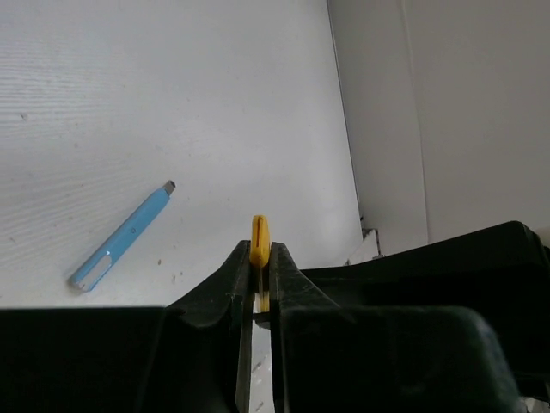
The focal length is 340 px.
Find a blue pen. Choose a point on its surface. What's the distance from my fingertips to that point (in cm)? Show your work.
Where the fingertips would meet: at (264, 248), depth ≈ 14.9 cm
Blue pen: at (107, 254), depth ≈ 29.3 cm
Forward = object depth - fingertip depth = 29.3 - 14.9 = 14.4 cm
Right of the fingertips ≈ -14.3 cm
Down from the fingertips ≈ 2.1 cm
Total distance = sqrt(forward^2 + right^2 + down^2) = sqrt(14.4^2 + (-14.3)^2 + 2.1^2) = 20.4 cm
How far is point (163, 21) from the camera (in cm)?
36.4
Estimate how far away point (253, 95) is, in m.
0.493
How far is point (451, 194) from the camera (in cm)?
79.3
